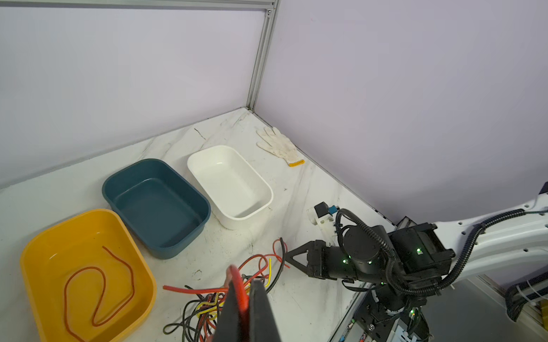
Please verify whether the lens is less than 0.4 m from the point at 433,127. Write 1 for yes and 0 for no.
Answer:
0
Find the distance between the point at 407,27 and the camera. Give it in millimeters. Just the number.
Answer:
644
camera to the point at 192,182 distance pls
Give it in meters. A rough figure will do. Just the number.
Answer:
0.63
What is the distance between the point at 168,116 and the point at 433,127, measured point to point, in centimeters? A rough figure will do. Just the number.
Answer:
81
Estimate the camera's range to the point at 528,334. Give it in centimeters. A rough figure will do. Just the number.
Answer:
67
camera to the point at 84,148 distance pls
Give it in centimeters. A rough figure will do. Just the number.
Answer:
62
